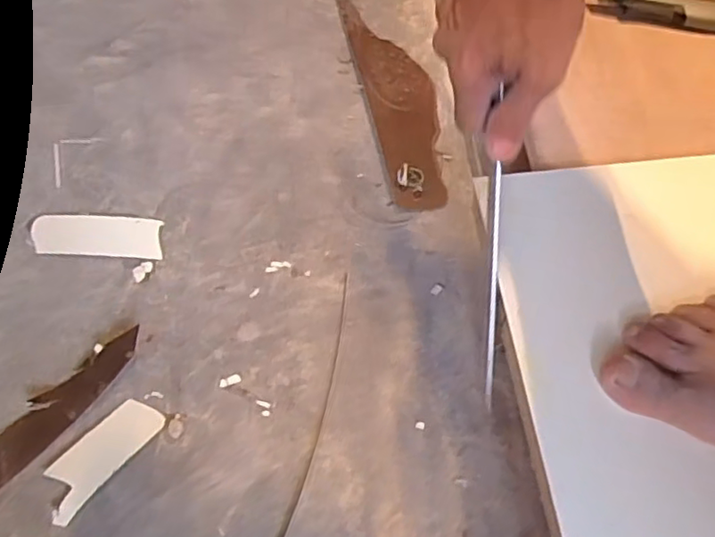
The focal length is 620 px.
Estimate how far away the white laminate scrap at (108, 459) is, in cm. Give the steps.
Edges: (160, 412), (52, 522)
True size ≈ 12.8 cm
Size in pixels = √((160 − 52)² + (522 − 412)²) = 154 px
Depth = focal length × true size ÷ size in pixels = 620 × 12.8 ÷ 154 = 51.5 cm
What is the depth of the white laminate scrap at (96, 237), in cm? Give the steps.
Edges: (29, 232), (160, 239)
True size ≈ 12.9 cm
Size in pixels = √((160 − 29)² + (239 − 232)²) = 131 px
Depth = focal length × true size ÷ size in pixels = 620 × 12.9 ÷ 131 = 61.1 cm
